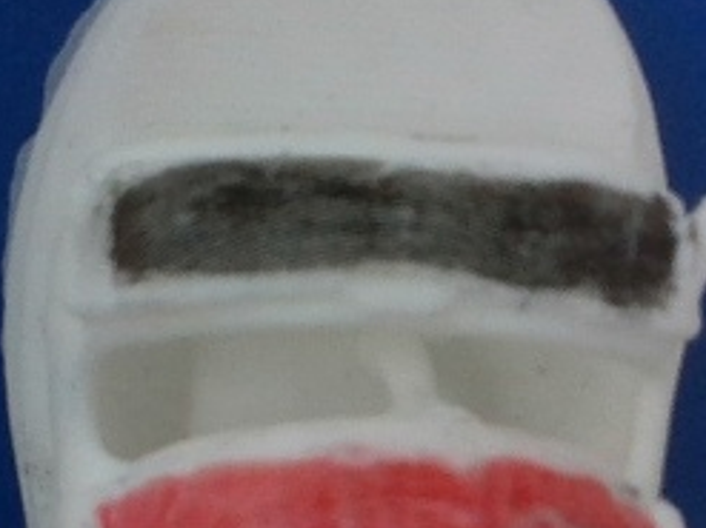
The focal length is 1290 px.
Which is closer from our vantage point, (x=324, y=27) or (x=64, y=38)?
(x=324, y=27)

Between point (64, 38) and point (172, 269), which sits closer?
point (172, 269)

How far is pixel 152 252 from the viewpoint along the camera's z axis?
0.284 feet

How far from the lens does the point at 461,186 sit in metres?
0.089

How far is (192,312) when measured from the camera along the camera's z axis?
0.285ft

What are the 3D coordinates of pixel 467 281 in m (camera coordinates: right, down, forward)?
(0.008, 0.001, 0.089)

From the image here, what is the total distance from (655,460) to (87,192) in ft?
0.247

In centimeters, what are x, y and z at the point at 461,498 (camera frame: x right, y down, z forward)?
(0.7, 1.5, 8.3)

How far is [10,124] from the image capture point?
12.7cm

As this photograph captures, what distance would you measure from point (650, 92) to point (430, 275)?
0.058m

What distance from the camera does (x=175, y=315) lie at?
87 millimetres

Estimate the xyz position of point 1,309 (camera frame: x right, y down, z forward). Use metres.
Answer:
(-0.036, 0.005, 0.130)

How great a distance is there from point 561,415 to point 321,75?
0.100 ft

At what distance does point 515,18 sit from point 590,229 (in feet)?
0.063

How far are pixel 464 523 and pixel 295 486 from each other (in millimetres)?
11

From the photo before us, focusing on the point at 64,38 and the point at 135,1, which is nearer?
the point at 135,1

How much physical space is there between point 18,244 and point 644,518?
2.63 inches

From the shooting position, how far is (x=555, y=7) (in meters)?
0.102

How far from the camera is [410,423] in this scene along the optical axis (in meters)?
0.085

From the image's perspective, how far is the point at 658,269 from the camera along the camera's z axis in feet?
0.310

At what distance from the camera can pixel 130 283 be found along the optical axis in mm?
86
